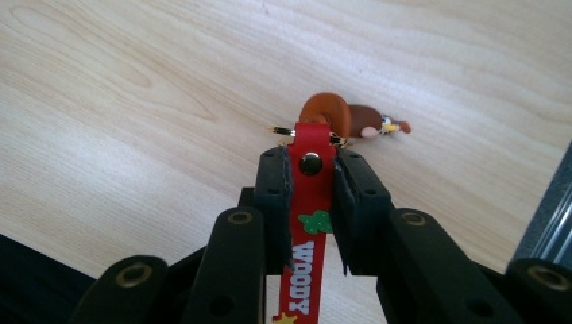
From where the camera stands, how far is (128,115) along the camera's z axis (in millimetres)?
196

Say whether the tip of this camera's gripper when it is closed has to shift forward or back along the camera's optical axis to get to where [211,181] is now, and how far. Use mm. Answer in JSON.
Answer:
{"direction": "forward", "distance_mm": 85}

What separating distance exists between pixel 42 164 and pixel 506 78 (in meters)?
0.322

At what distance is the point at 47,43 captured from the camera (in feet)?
0.639

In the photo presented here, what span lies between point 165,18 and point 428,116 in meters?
0.190

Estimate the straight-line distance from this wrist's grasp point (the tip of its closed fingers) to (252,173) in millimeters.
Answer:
91

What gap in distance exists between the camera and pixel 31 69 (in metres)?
0.195

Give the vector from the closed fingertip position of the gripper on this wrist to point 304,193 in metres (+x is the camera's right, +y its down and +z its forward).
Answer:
(-0.002, 0.005, -0.010)

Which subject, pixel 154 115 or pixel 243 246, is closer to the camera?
pixel 243 246

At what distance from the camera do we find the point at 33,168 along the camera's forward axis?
196mm

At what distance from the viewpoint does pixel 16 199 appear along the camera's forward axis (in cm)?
19.7

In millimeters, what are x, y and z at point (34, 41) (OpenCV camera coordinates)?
(-168, -80, 194)

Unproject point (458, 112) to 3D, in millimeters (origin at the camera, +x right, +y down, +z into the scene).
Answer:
(119, -34, 200)

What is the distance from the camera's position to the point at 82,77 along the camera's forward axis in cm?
19.5

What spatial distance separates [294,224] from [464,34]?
0.615 ft

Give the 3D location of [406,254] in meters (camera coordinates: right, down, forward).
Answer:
(0.026, 0.020, 0.062)

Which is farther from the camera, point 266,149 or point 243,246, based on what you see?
point 266,149

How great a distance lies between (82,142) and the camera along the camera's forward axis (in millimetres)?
196

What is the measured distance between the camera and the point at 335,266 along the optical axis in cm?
20.3

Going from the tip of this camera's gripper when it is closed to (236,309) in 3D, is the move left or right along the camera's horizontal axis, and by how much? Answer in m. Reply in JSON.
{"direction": "left", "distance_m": 0.017}

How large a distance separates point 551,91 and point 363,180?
0.208 m

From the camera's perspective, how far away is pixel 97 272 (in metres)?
0.199

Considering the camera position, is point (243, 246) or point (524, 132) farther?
point (524, 132)

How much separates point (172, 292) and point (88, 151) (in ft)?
0.580

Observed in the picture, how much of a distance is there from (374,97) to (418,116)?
3.3 cm
